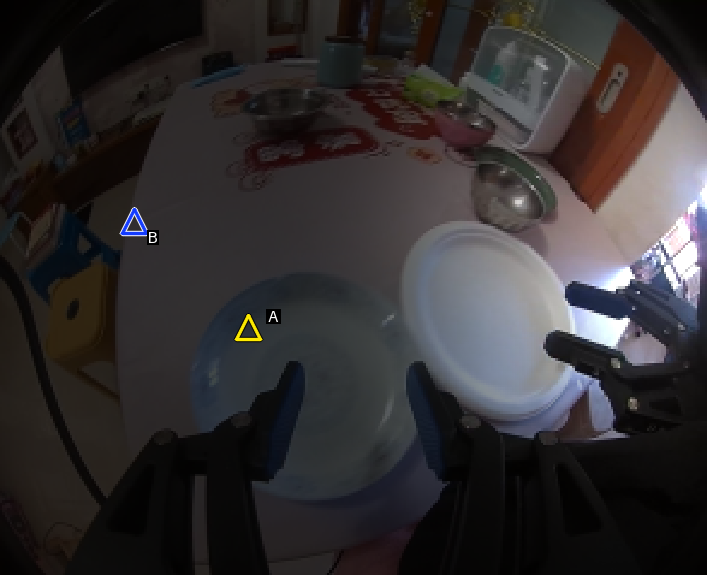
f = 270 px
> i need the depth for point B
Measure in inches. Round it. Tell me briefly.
The distance from the camera to point B is 11 inches.
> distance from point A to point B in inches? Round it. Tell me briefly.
The actual distance between point A and point B is close to 10 inches.
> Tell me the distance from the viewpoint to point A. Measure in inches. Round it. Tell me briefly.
The camera is separated from point A by 9 inches.
